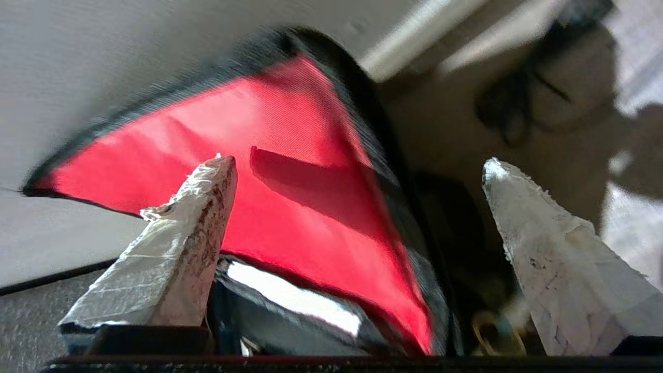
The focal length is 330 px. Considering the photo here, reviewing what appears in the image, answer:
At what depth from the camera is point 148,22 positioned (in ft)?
0.58

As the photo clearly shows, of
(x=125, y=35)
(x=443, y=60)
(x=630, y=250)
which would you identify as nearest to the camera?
(x=125, y=35)

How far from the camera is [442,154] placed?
1.044ft

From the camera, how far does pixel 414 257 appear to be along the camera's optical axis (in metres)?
0.17

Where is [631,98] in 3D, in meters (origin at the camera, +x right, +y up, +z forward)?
(0.199, 0.061, 0.221)

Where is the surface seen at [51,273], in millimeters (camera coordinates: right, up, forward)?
(-531, -158, 620)

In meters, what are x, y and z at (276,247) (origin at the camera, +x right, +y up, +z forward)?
(-0.043, -0.044, 0.252)

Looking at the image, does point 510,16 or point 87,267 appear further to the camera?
point 87,267

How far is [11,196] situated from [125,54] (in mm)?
215

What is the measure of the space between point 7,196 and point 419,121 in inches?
15.07

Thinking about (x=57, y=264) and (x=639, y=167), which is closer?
(x=639, y=167)

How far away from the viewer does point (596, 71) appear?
0.23 metres

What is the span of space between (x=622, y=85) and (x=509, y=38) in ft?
0.28

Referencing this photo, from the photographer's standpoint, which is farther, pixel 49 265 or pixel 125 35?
pixel 49 265

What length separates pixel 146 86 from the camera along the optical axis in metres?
0.22

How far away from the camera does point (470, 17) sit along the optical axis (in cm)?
26.8

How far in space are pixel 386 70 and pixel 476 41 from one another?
0.08m

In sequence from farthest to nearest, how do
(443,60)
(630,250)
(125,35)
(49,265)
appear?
(49,265)
(443,60)
(630,250)
(125,35)

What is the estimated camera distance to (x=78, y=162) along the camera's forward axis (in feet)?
0.86

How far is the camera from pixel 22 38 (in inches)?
6.24

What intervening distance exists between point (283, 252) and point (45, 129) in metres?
0.18

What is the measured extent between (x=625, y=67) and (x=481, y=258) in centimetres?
16.3

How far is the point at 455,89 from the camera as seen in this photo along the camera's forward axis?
0.30m
